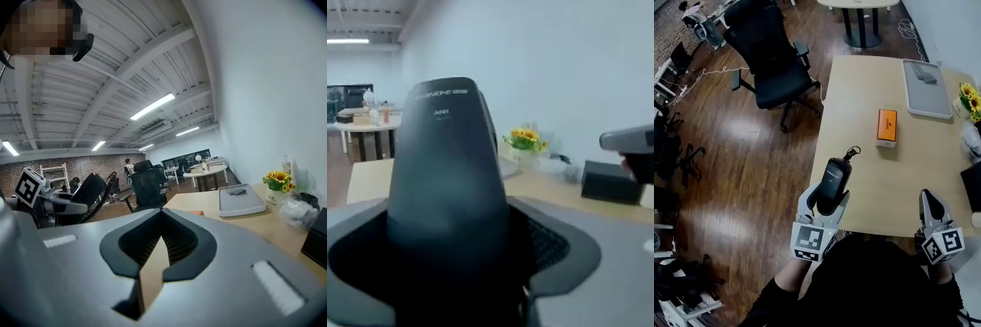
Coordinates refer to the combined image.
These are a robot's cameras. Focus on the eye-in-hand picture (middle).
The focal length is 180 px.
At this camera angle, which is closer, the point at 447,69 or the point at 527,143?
the point at 527,143

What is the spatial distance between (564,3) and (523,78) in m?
0.50

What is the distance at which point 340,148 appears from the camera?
258.0 centimetres

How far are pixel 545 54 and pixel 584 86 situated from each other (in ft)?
0.97

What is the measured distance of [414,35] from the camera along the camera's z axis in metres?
2.63

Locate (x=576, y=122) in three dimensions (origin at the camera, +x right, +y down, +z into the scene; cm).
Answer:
(43.7, -18.4, 86.1)

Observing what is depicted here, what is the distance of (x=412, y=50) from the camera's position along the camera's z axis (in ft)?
9.41

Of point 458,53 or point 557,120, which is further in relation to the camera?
point 458,53

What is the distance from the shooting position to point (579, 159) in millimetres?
898

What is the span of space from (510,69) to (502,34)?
0.927 ft

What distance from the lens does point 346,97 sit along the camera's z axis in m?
3.30

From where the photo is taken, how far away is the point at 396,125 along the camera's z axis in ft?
5.47

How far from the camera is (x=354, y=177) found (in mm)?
639

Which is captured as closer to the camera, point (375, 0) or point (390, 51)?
point (375, 0)

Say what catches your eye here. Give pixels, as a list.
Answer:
- handset (638, 140)

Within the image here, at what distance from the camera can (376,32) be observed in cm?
319.8

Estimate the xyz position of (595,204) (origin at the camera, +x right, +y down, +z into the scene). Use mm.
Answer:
(356, 148, 600)

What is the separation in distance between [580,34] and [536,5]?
14.02 inches
